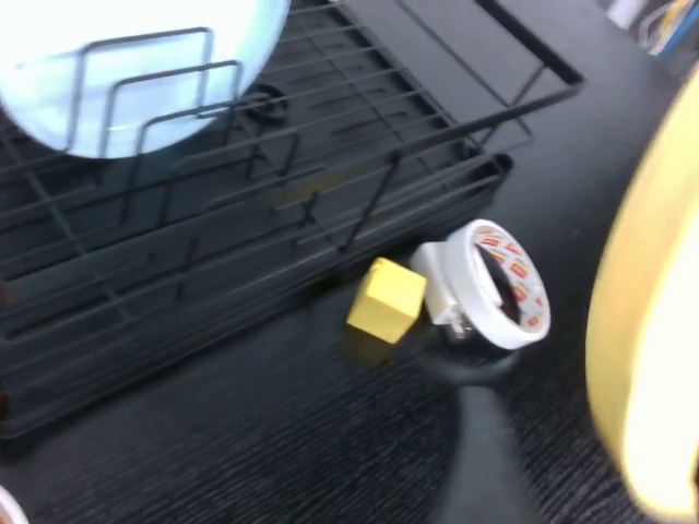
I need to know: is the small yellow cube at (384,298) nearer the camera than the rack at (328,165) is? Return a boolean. True
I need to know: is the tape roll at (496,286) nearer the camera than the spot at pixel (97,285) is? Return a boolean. False
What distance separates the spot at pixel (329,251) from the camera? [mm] 481
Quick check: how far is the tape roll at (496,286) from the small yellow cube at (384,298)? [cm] 12.2
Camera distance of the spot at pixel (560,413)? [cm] 46.5
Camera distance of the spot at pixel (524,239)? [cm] 57.6
